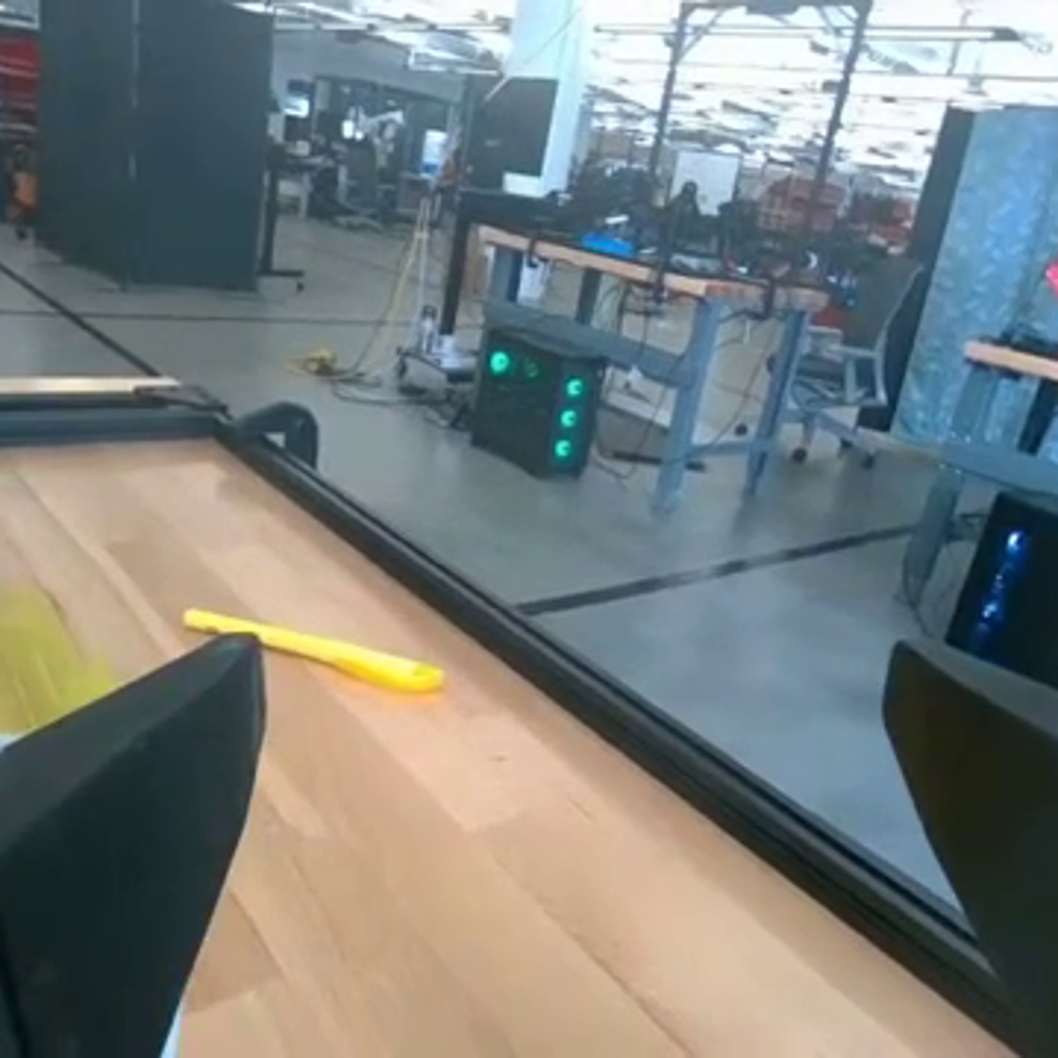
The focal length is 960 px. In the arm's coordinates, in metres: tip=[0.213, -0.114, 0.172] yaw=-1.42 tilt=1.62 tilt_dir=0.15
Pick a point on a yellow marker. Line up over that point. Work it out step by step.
Yellow marker: at (383, 671)
Where the gripper would land: below the picture
Error right in the picture ≈ -0.037 m
Error up in the picture ≈ 0.329 m
Picture right, in the arm's axes = (cos(yaw), sin(yaw)) = (cos(-1.42), sin(-1.42)) = (0.150, -0.989)
Picture up, in the arm's axes = (-sin(yaw), cos(yaw)) = (0.989, 0.150)
Move = error right * picture right + error up * picture up = -0.037 * (0.150, -0.989) + 0.329 * (0.989, 0.150) = (0.320, 0.086) m
Target = tip + move = (0.213, -0.114) + (0.320, 0.086) = (0.533, -0.028) m
Distance to move = sqrt(0.320^2 + 0.086^2) = 0.331 m
Lined up already (within 0.02 m)? 0.331 >= 0.02, so no
